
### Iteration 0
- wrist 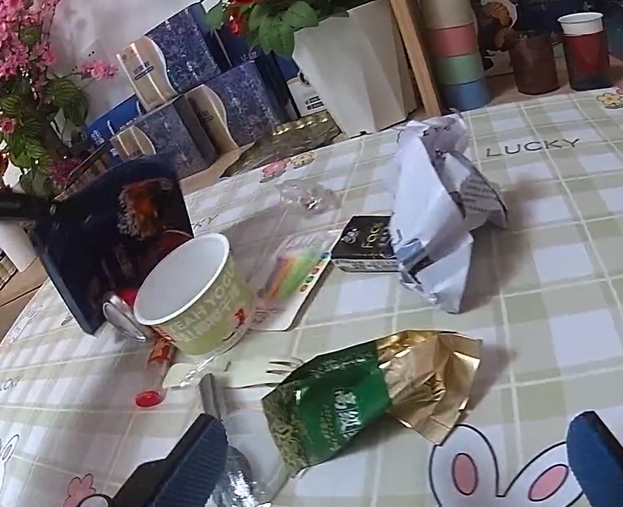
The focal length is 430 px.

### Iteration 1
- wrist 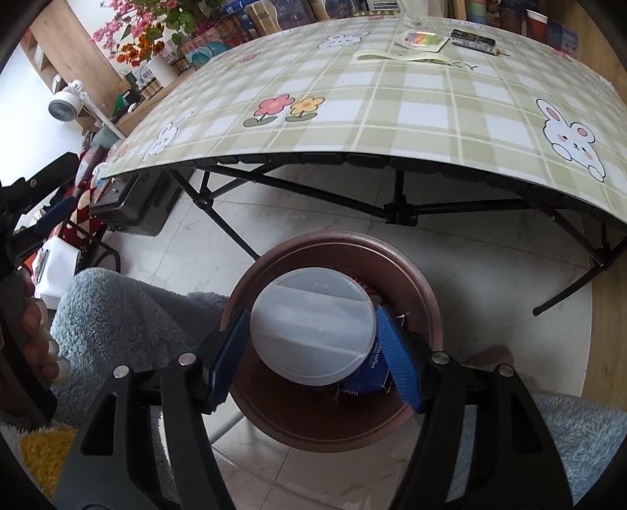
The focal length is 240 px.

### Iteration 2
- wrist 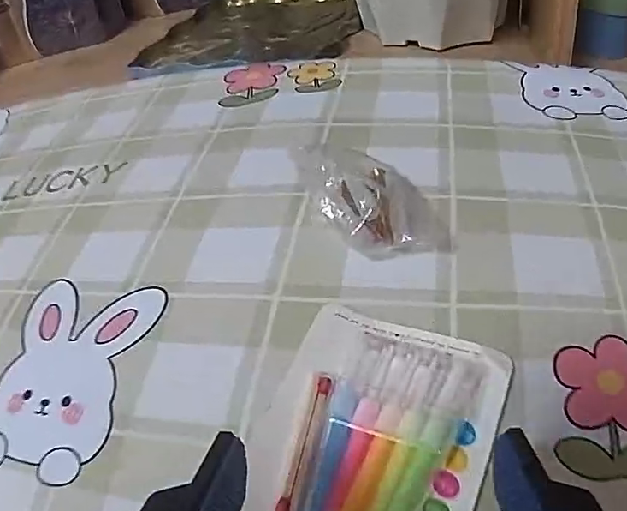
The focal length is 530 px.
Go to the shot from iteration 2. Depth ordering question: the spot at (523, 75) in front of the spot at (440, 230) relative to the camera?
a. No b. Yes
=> a. No
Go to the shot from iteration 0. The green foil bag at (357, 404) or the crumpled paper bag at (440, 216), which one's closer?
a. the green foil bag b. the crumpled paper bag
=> a. the green foil bag
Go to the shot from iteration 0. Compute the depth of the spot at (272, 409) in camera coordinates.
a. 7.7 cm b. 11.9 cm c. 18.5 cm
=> c. 18.5 cm
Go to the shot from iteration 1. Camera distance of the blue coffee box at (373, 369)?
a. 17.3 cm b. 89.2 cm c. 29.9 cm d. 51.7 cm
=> c. 29.9 cm
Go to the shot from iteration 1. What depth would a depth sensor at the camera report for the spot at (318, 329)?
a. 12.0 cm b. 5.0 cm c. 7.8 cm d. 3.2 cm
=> a. 12.0 cm
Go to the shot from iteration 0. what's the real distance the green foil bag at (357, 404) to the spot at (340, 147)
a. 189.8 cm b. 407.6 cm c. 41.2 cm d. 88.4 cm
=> c. 41.2 cm
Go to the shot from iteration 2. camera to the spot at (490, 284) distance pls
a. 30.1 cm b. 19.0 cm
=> b. 19.0 cm
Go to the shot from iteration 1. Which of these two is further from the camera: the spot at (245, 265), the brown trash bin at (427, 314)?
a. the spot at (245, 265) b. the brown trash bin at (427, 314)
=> a. the spot at (245, 265)
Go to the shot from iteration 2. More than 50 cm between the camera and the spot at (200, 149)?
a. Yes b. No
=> b. No
